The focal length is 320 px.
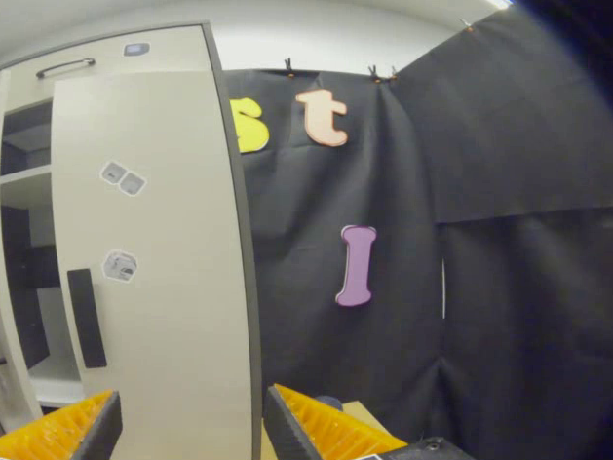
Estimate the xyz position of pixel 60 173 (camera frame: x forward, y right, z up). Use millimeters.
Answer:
(305, -301, 96)

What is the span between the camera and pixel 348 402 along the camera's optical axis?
1082 mm

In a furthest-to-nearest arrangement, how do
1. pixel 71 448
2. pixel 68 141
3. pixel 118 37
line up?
pixel 118 37 → pixel 68 141 → pixel 71 448

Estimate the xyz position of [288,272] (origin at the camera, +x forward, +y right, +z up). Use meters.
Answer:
(1.072, -0.059, -0.164)

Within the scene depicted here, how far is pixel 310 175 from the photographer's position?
3.605ft

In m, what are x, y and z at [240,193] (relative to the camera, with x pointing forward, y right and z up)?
(0.440, -0.092, 0.059)

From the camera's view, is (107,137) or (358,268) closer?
(107,137)

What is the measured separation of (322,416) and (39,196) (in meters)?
0.667

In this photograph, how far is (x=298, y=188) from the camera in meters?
1.087

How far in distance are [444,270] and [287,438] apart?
1186 millimetres

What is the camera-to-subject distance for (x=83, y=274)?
0.934 feet

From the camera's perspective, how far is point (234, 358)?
16.11 inches

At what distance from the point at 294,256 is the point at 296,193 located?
0.804ft

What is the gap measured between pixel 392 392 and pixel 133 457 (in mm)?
1076

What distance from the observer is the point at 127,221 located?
1.144ft

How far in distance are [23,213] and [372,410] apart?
4.751 ft

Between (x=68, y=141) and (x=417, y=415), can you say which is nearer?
(x=68, y=141)

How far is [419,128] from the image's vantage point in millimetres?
1129

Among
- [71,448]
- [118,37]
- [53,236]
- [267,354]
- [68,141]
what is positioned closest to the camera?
[71,448]

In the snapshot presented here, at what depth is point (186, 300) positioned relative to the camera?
0.381 meters

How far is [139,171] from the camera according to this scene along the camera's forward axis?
14.43 inches

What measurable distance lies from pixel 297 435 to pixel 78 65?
62.8 centimetres
